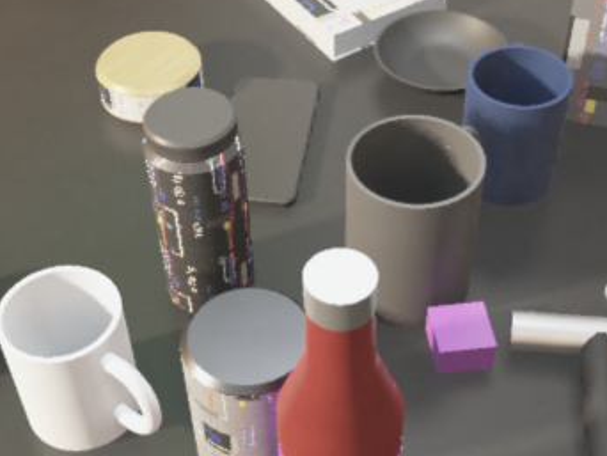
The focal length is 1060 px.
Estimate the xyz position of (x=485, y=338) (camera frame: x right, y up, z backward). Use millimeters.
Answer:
(115, -69, -671)

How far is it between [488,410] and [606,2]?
1.024ft

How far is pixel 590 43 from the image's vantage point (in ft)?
2.61

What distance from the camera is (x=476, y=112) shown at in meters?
0.74

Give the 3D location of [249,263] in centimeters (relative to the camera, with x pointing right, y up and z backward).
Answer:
(-3.6, -2.4, -70.3)

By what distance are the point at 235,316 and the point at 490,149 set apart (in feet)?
0.88

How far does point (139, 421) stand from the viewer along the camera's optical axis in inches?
24.54

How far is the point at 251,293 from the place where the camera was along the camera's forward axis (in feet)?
1.92

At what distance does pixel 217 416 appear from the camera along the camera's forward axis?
0.56 meters

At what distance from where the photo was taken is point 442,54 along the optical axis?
909 millimetres

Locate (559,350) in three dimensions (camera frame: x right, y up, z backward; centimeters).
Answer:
(16.2, -7.7, -67.3)

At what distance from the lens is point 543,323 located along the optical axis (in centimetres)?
67.2

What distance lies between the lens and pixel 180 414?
2.172ft

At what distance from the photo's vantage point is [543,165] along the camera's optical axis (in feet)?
2.51
